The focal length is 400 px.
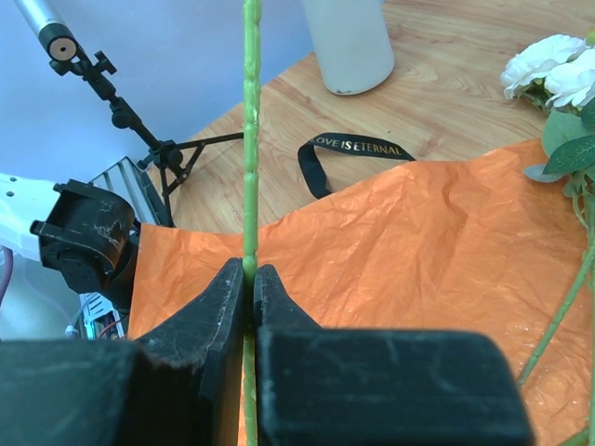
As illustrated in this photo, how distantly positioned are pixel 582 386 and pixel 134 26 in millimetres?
647

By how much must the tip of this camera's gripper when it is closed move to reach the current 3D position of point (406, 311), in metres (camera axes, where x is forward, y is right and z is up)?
(0.185, 0.106, -0.055)

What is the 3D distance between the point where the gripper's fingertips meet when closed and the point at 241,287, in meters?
0.036

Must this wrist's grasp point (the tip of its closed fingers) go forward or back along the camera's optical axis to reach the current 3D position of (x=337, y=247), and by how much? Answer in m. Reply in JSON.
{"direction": "forward", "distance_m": 0.241}

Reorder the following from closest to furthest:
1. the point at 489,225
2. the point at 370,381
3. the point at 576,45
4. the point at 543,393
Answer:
the point at 370,381 → the point at 543,393 → the point at 489,225 → the point at 576,45

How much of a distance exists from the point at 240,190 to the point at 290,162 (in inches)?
2.91

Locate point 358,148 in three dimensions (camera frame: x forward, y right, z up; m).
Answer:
(0.477, 0.071, 0.088)

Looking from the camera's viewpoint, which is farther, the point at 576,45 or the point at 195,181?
the point at 195,181

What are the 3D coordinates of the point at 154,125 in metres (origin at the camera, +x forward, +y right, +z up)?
(0.659, -0.243, 0.165)

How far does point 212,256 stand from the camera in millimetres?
431

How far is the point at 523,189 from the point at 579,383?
0.169 m

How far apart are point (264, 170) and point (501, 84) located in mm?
295

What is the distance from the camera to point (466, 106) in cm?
46.7

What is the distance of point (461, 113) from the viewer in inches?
18.21

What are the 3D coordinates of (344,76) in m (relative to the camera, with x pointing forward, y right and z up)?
(0.529, 0.061, 0.193)

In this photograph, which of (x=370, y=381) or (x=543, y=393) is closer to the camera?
(x=370, y=381)

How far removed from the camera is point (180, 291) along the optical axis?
0.407m

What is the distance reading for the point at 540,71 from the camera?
1.292 ft

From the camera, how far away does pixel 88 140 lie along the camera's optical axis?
626mm

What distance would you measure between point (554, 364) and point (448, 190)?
0.547 feet

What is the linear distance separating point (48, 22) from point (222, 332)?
1.395ft

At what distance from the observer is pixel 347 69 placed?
0.518 meters

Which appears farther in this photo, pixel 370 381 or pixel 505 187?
pixel 505 187

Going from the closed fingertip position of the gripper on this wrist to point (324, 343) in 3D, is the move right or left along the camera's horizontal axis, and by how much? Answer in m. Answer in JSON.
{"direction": "right", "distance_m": 0.020}

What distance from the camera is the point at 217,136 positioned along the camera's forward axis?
616 millimetres

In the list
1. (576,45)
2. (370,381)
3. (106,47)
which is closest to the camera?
(370,381)

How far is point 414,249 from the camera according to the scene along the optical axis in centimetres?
35.8
